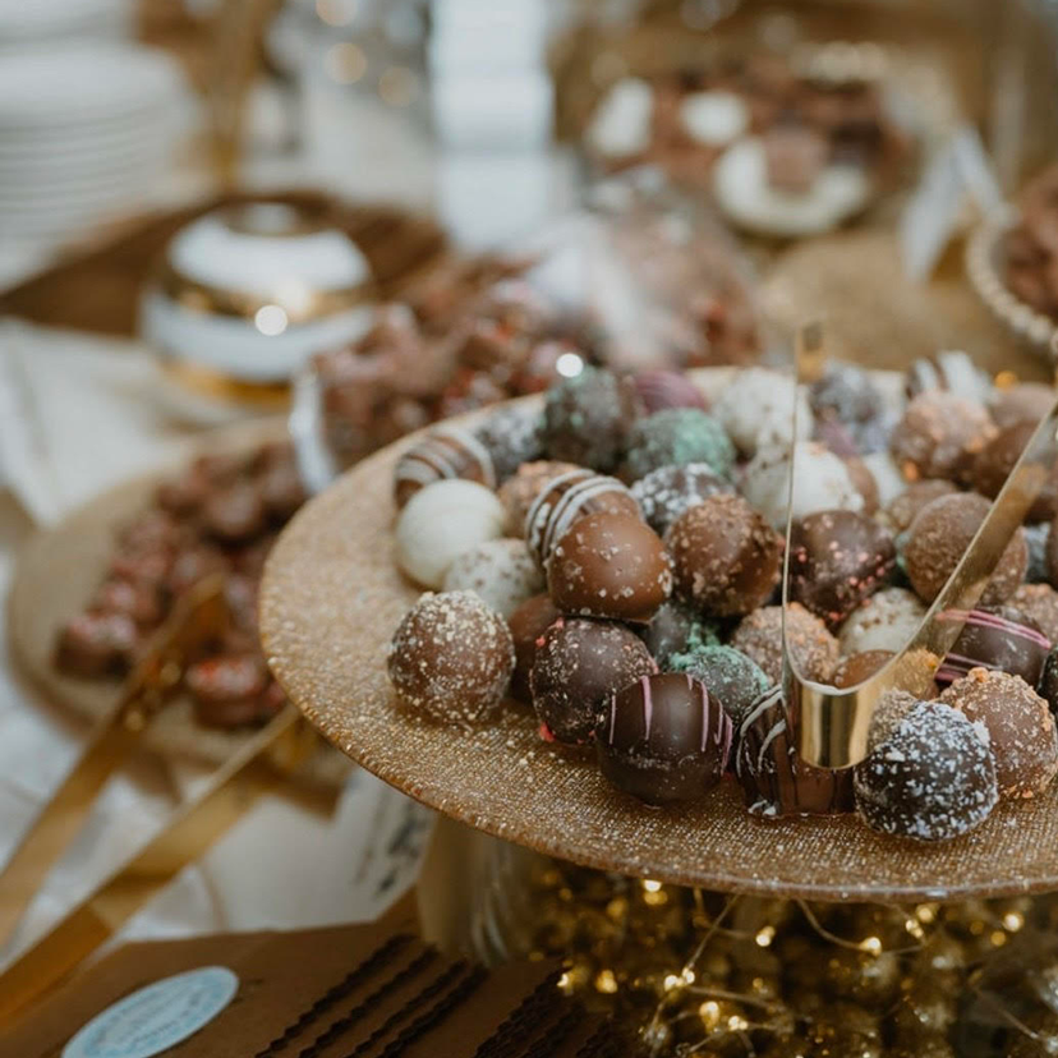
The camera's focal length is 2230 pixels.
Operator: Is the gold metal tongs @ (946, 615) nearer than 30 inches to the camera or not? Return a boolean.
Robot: true
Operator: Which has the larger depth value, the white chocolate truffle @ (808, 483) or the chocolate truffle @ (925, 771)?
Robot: white chocolate truffle
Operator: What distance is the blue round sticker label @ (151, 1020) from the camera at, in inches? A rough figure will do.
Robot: 20
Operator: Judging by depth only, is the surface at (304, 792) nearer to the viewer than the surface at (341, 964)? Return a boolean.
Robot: false
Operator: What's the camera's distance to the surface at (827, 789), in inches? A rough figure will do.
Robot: 18
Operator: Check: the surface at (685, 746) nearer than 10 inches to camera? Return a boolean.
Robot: false
